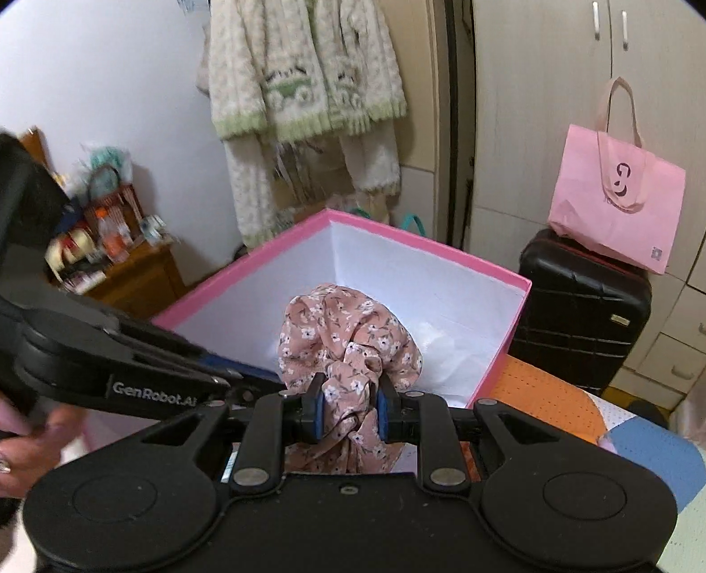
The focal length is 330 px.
[INFO] camera range to the pink bag seen at (618, 210): 547 millimeters
[INFO] estimated 3D distance, the black suitcase seen at (582, 309) to the pink bag seen at (618, 210): 242 millimeters
[INFO] the surface at (418, 206) distance from the pink box seen at (425, 246): 969 millimeters
[INFO] Distance (the surface at (194, 108), the surface at (301, 378)): 1402 millimeters
[INFO] measured distance the surface at (308, 342) to the surface at (365, 210): 974 millimeters
